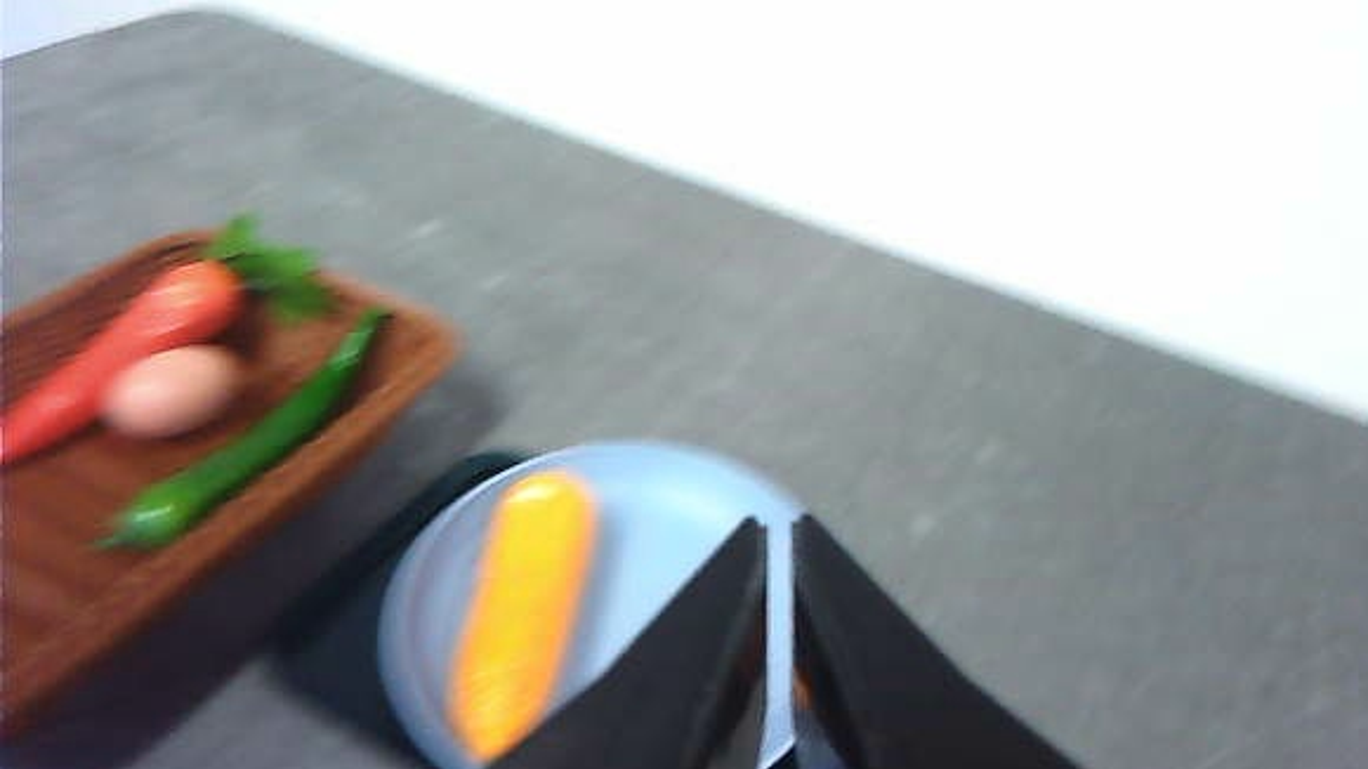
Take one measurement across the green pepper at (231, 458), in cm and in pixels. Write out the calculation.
Physical span ≈ 14.9 cm
Endpoints: (123, 546), (370, 348)
Span in the image = √((370 − 123)² + (546 − 348)²) = 317 px
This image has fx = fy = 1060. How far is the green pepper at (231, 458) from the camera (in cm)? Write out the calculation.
Depth = focal length × physical span ÷ span in the image = 1060 × 14.9 ÷ 317 = 49.8 cm
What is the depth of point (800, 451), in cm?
62.9
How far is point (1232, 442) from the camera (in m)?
0.704
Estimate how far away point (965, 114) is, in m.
0.766
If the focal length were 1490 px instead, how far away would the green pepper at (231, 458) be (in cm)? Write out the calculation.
Depth = focal length × physical span ÷ span in the image = 1490 × 14.9 ÷ 317 = 70.0 cm
